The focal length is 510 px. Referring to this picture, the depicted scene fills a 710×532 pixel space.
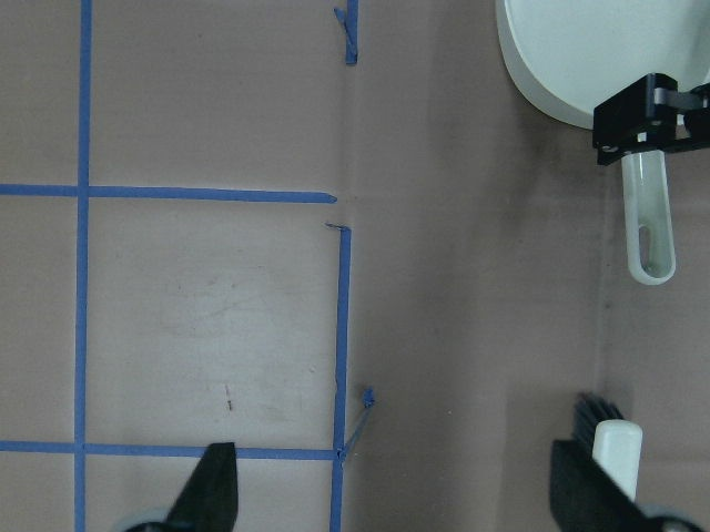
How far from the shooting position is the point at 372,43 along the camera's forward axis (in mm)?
468

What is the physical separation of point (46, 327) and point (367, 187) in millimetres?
323

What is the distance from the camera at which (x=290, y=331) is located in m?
0.475

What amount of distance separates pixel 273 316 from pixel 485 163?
24.0cm

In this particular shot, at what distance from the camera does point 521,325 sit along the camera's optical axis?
0.477 metres

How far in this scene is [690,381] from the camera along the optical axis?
48.1 cm

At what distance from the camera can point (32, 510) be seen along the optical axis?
18.83 inches

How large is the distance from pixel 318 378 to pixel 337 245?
125 millimetres

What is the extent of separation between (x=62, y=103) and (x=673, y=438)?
64.5 centimetres

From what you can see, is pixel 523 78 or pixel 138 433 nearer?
pixel 523 78

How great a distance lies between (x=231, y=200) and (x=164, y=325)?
131 mm

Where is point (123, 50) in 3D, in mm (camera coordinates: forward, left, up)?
(466, 212, 198)

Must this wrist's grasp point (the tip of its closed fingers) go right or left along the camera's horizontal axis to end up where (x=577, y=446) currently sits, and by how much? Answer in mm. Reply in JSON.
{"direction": "right", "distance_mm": 47}

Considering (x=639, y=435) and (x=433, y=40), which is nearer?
(x=639, y=435)

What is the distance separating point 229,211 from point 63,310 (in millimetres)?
178

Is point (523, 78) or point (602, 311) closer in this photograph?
point (523, 78)

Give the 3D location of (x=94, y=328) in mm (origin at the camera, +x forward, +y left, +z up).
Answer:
(474, 242, -56)

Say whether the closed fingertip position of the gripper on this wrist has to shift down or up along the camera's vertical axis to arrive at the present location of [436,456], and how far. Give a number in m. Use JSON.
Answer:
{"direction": "down", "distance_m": 0.118}

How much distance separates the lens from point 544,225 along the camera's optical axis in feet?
1.557

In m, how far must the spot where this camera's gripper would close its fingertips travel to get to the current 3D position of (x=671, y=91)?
0.248

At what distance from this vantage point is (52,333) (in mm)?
473

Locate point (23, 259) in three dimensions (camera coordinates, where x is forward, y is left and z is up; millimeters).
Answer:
(471, 306, 8)

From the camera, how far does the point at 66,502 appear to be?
0.478 meters

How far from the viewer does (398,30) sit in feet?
1.534

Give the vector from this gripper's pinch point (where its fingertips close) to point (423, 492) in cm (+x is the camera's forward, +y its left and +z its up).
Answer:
(32.1, -4.9, -15.3)
